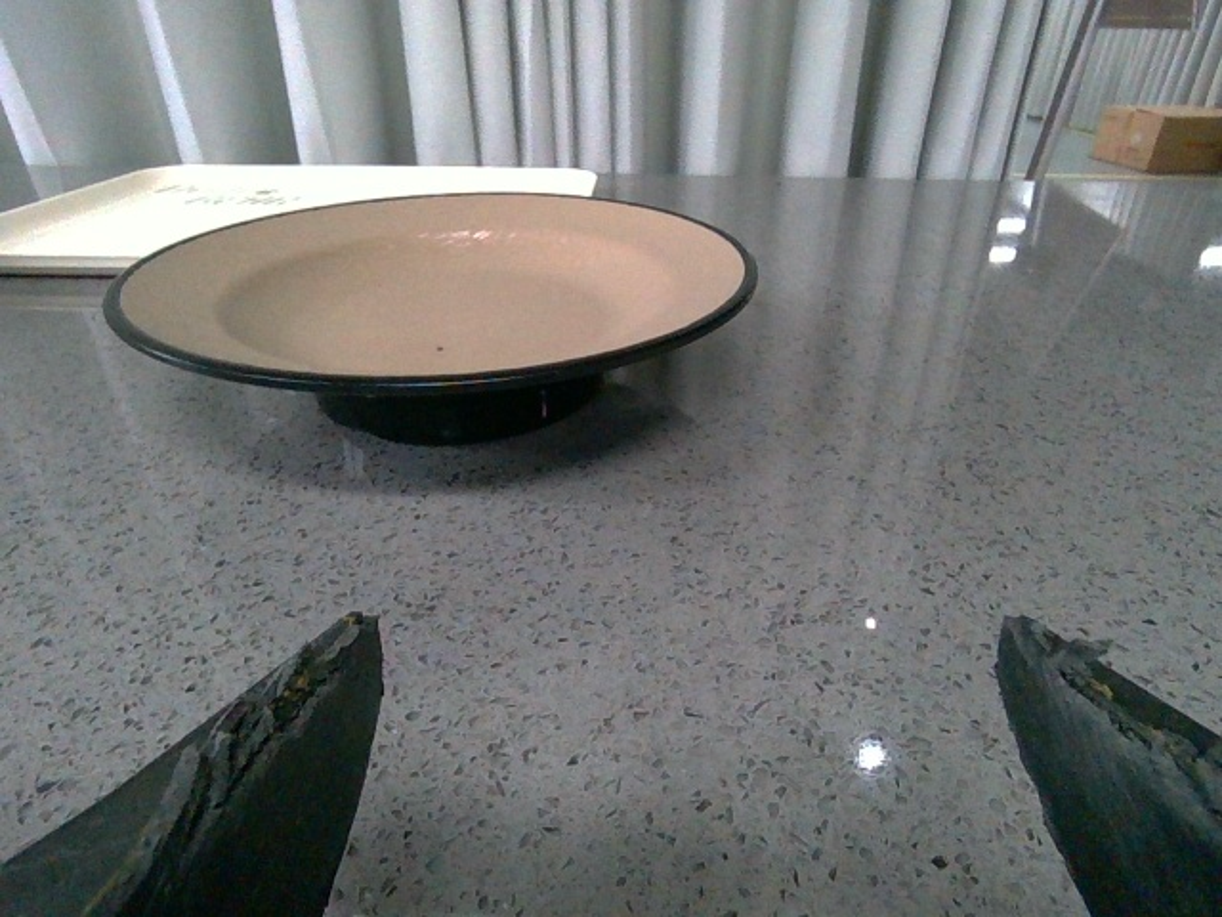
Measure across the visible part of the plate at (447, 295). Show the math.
True size ≈ 20.1 cm
Edges: (112, 326), (754, 279)
Size in pixels = √((754 − 112)² + (326 − 279)²) = 644 px
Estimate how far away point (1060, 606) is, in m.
0.188
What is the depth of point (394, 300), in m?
0.326
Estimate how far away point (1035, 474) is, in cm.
24.2
